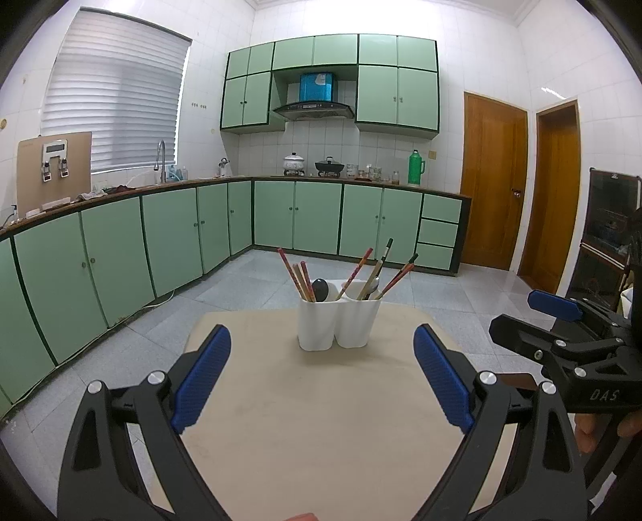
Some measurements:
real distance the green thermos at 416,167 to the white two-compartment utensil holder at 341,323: 1.95 meters.
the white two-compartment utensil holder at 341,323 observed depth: 0.44 meters.
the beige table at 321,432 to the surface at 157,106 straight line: 2.39 meters.
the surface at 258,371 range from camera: 0.38 meters.
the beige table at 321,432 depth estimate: 0.28 meters.
